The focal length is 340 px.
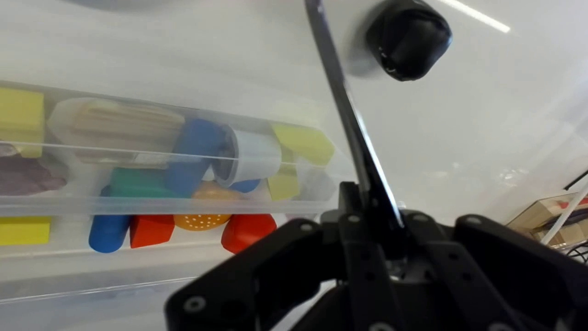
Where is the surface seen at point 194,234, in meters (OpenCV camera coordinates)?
(-0.117, 0.078, 0.386)

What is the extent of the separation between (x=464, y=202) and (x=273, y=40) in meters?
0.532

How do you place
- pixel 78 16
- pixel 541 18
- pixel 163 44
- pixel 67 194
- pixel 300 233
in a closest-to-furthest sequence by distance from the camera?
pixel 300 233 < pixel 78 16 < pixel 163 44 < pixel 67 194 < pixel 541 18

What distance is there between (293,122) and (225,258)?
0.738 ft

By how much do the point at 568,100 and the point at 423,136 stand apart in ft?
0.786

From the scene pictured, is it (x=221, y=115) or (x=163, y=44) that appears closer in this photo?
(x=163, y=44)

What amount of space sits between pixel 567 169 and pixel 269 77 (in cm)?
72.4

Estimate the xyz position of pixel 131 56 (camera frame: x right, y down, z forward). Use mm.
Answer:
(-106, -70, 215)

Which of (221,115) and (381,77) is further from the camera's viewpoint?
(381,77)

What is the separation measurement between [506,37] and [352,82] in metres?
0.163

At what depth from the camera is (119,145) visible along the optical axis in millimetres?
250

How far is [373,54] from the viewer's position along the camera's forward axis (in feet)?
0.916

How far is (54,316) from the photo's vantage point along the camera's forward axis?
0.317 metres

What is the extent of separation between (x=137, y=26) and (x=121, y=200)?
0.143 meters

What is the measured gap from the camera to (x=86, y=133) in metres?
0.232

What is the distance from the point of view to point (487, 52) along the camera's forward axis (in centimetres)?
32.8

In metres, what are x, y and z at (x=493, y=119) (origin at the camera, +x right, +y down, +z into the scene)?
(0.252, -0.061, 0.433)

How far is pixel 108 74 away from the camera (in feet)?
0.719

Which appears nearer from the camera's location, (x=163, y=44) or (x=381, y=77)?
(x=163, y=44)

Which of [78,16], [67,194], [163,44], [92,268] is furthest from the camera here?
[92,268]

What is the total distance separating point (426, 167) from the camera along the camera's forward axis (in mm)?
468

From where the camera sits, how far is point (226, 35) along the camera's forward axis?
0.737ft

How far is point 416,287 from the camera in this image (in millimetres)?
96
